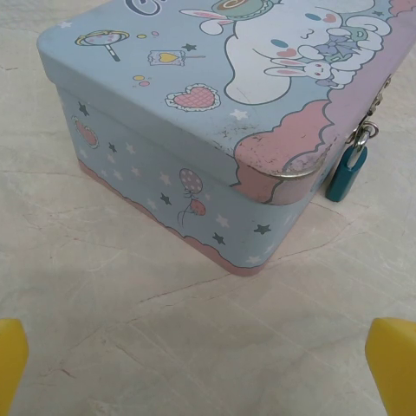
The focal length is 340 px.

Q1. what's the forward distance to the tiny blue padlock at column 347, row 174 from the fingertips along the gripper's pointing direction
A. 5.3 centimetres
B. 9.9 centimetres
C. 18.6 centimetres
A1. B

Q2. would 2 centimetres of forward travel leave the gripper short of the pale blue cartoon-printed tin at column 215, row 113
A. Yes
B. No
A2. A

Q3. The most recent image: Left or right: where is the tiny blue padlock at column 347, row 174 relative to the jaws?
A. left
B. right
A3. B

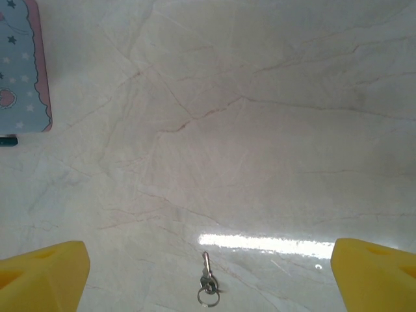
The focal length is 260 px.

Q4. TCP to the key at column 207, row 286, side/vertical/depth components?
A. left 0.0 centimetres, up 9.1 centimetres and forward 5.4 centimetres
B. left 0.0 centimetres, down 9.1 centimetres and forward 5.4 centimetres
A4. B

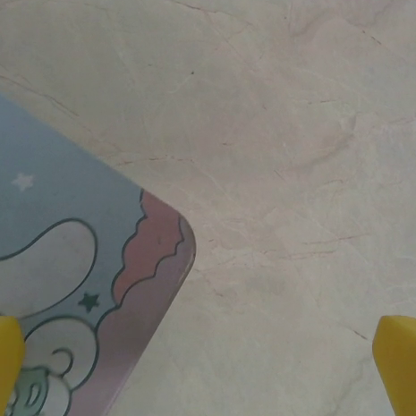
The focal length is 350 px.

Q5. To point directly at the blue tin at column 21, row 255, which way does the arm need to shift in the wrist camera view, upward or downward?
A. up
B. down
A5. A

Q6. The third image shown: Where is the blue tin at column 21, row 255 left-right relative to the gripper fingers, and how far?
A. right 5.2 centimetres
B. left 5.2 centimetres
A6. B

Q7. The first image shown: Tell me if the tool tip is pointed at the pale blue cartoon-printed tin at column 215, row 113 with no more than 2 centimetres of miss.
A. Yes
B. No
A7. B

